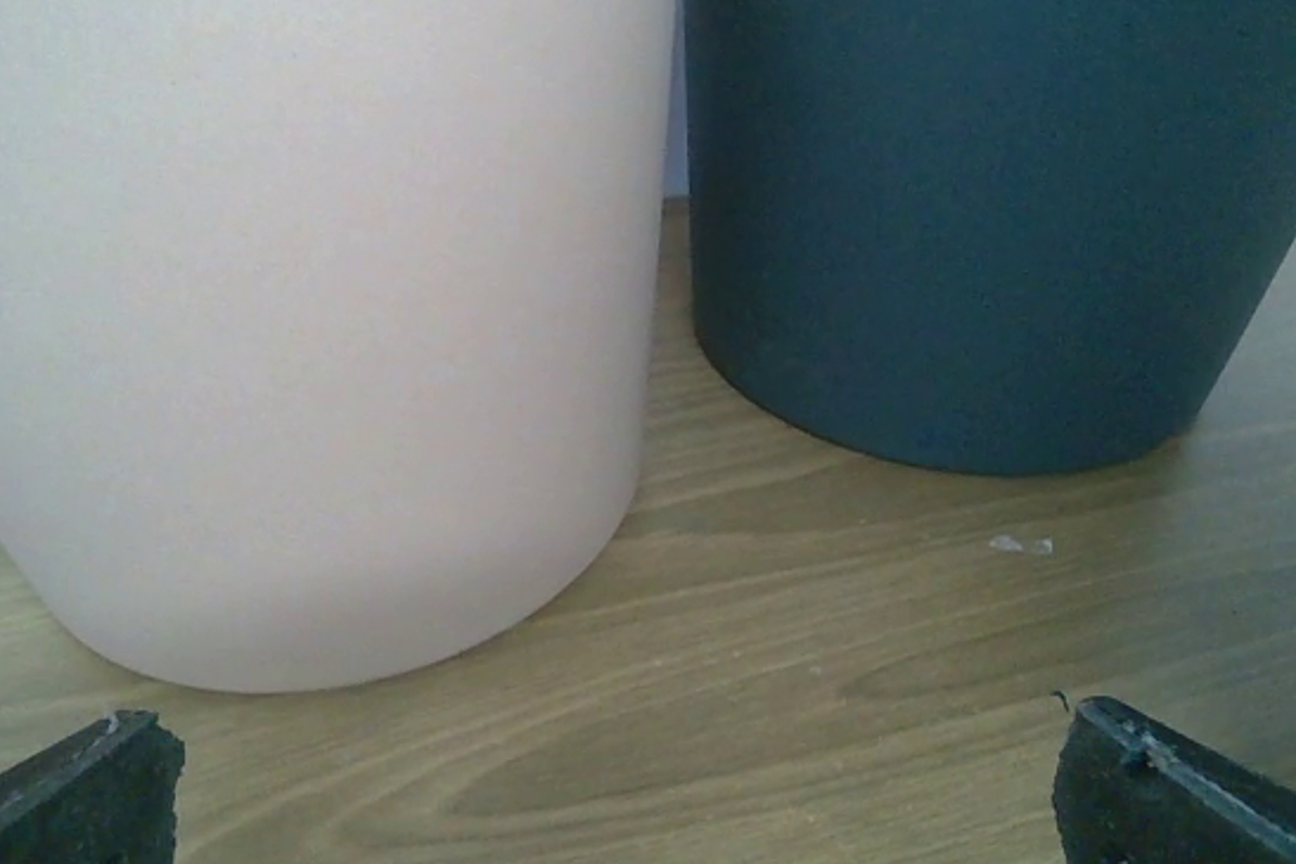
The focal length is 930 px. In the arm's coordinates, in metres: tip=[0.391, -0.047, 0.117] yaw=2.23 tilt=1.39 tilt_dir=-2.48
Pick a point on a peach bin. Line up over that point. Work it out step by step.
Peach bin: at (257, 256)
Where the gripper would land: below the picture
Error right in the picture: about -0.056 m
Error up in the picture: about 0.079 m
Picture right, in the arm's axes = (cos(yaw), sin(yaw)) = (cos(2.23), sin(2.23)) = (-0.612, 0.790)
Picture up, in the arm's axes = (-sin(yaw), cos(yaw)) = (-0.790, -0.612)
Move = error right * picture right + error up * picture up = -0.056 * (-0.612, 0.790) + 0.079 * (-0.790, -0.612) = (-0.028, -0.093) m
Goal = tip + move = (0.391, -0.047) + (-0.028, -0.093) = (0.363, -0.140) m
Length of the move = sqrt((-0.028)^2 + (-0.093)^2) = 0.097 m
Lined up before the move (within 0.02 m)? 0.097 >= 0.02, so no
